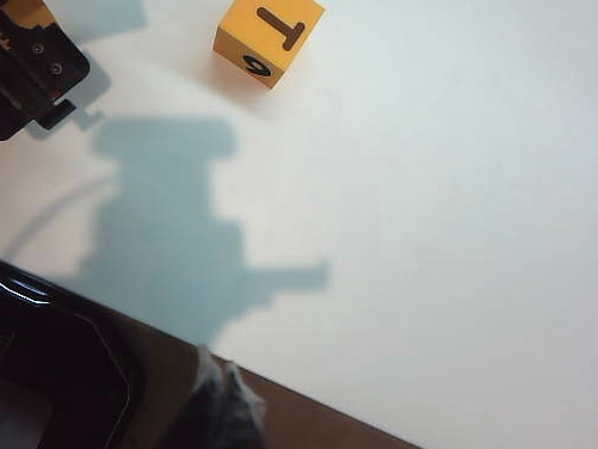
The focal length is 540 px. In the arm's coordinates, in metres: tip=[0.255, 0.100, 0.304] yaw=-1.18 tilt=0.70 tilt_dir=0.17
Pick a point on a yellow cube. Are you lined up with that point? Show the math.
Yellow cube: at (271, 18)
Where the gripper would land if lowered vertically: (188, 275)
Offset right in the image ≈ 0.043 m
Offset up in the image ≈ 0.164 m
Image right, in the arm's axes = (cos(yaw), sin(yaw)) = (cos(-1.18), sin(-1.18)) = (0.381, -0.925)
Image up, in the arm's axes = (-sin(yaw), cos(yaw)) = (0.925, 0.381)
Move = offset right * image right + offset up * image up = 0.043 * (0.381, -0.925) + 0.164 * (0.925, 0.381) = (0.168, 0.023) m
Goal = tip + move = (0.255, 0.100) + (0.168, 0.023) = (0.423, 0.123) m
Length of the move = sqrt(0.168^2 + 0.023^2) = 0.170 m
Lined up (within 0.02 m)? 0.170 >= 0.02, so no
